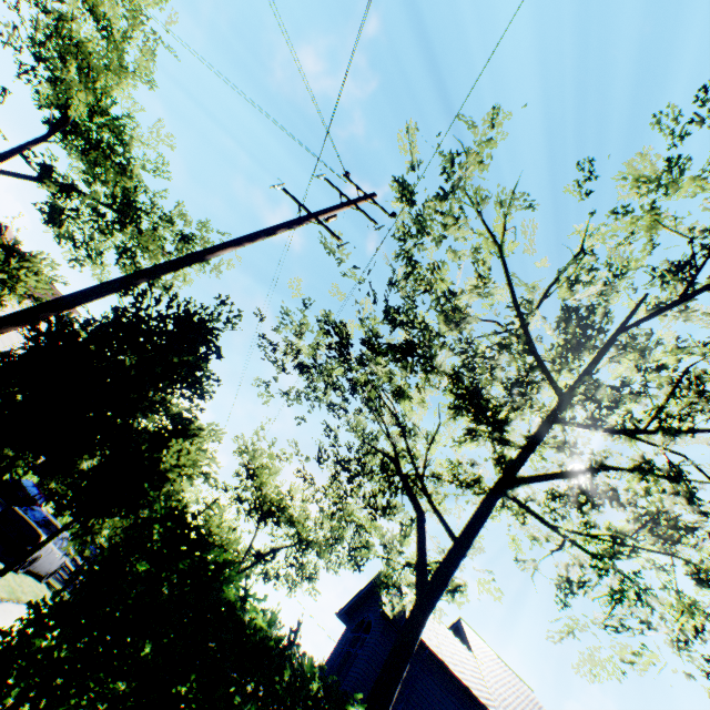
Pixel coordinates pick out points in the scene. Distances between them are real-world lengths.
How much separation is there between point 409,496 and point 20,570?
1321cm

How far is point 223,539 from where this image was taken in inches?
1884

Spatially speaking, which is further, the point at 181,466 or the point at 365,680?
the point at 365,680

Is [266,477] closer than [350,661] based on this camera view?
No

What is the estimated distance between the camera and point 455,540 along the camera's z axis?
28.5 ft

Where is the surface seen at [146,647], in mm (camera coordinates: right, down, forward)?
(-3532, 4963, 6027)

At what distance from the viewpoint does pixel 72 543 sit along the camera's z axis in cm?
1170

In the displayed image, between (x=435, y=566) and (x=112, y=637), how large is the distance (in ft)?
23.5

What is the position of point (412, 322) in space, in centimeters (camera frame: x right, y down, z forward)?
(147, -84, 914)

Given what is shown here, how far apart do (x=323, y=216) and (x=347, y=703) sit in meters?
9.67

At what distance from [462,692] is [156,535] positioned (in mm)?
15922

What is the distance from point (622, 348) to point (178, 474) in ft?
43.7

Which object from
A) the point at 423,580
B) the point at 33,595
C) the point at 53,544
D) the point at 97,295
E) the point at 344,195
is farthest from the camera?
the point at 53,544

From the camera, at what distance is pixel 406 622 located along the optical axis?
7.93 metres

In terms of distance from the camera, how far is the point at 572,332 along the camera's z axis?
25.0 ft

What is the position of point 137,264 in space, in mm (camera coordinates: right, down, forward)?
(-13548, -5619, 22062)

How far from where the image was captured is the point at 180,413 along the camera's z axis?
7832 mm

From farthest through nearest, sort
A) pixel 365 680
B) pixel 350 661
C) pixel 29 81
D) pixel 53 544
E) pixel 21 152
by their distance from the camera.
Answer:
pixel 21 152
pixel 29 81
pixel 350 661
pixel 365 680
pixel 53 544

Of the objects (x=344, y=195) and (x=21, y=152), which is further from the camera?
(x=21, y=152)

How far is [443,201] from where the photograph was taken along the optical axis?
30.1ft

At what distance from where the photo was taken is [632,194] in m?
8.34

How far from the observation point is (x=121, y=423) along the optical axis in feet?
22.6

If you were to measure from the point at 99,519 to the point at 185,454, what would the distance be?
3.06 m
